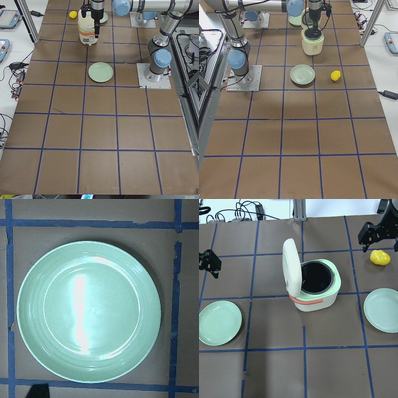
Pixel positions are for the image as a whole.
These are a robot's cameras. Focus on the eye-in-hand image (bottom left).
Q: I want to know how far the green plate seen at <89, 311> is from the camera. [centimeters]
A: 49 cm
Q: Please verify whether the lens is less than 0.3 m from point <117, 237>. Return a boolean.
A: False
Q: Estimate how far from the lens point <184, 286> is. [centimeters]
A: 47 cm
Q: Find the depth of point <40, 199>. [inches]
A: 18 in
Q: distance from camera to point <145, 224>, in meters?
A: 0.46 m
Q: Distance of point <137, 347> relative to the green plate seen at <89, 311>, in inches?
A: 3 in
